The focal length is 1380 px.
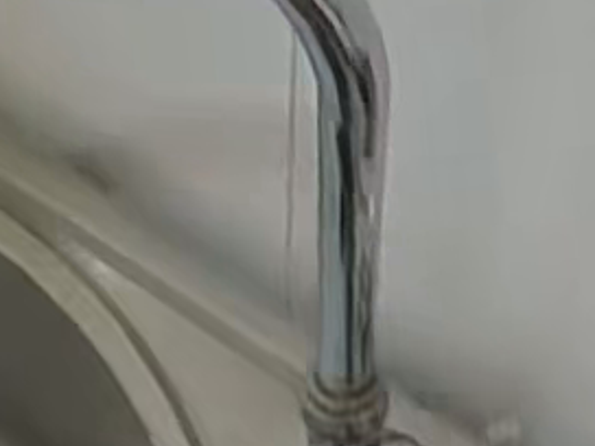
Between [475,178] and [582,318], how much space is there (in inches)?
2.43

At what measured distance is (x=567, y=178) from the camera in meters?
0.470

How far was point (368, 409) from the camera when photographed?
441 millimetres

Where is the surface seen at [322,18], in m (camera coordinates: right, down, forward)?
(0.006, -0.048, 0.327)

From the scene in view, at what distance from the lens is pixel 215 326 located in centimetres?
52.9

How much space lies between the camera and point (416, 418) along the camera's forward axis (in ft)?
1.655

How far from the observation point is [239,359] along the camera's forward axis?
0.519m

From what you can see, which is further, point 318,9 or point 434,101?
point 434,101

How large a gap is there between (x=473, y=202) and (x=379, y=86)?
0.154 m

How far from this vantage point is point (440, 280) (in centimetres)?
50.3

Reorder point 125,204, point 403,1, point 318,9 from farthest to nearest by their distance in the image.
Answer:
point 125,204, point 403,1, point 318,9

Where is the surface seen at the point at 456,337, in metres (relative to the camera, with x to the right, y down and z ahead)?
(0.058, 0.042, 0.507)

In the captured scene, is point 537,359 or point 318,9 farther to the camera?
point 537,359

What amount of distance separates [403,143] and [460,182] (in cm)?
2.4

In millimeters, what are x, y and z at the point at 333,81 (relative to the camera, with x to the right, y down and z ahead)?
(9, -34, 337)

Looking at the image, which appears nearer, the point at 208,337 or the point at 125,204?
the point at 208,337

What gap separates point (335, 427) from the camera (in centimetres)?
43.8

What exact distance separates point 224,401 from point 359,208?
15.9 cm

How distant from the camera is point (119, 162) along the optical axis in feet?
2.074

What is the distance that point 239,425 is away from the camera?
1.643ft

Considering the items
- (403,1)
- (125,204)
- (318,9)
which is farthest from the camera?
(125,204)

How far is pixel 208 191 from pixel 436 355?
6.89 inches
